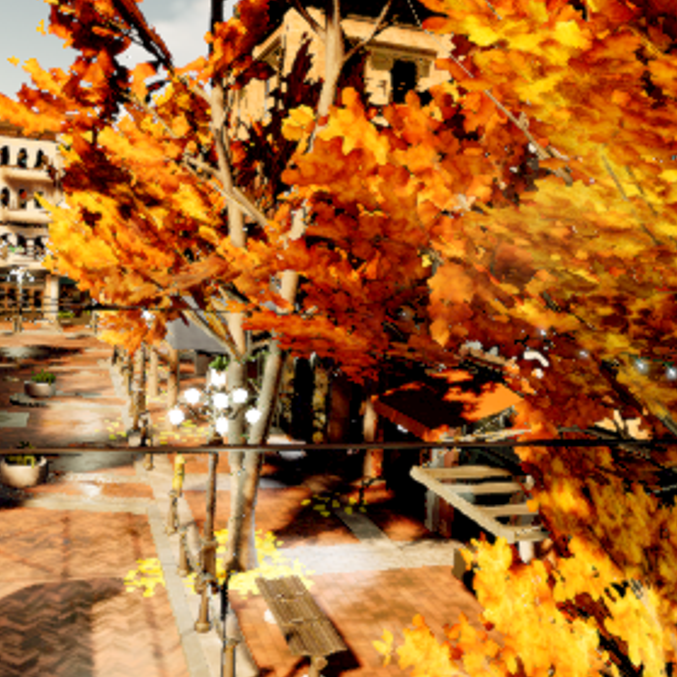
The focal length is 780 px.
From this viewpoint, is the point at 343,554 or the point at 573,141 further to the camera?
the point at 343,554

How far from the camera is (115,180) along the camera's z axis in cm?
1424

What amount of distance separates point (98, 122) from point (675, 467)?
11.6 metres

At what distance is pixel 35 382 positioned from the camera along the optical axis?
2695 centimetres

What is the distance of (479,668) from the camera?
4869mm

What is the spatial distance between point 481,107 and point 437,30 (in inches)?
68.0

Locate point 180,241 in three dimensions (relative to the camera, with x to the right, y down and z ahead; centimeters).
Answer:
(-241, -149, 1189)

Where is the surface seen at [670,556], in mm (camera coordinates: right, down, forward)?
(2105, 1382, 4915)

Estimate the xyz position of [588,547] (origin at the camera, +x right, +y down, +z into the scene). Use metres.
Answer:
(1.45, 1.21, 4.50)

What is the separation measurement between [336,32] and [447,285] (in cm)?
889

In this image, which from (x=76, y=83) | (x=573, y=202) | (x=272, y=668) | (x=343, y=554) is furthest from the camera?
(x=343, y=554)

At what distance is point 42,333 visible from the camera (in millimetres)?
44260

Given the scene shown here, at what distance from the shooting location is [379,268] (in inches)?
144

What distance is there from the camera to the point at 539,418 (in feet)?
13.3

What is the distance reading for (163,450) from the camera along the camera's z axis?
10.1ft

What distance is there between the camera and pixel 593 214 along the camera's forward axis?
2871mm

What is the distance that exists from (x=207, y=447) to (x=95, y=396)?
26.1m

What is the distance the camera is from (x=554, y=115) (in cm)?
235

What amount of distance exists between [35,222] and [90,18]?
37.2 metres

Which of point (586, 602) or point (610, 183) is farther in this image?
point (586, 602)

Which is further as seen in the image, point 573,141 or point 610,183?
point 610,183

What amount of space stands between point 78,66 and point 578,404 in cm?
1295

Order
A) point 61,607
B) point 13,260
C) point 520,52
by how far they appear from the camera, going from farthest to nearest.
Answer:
point 13,260 > point 61,607 > point 520,52
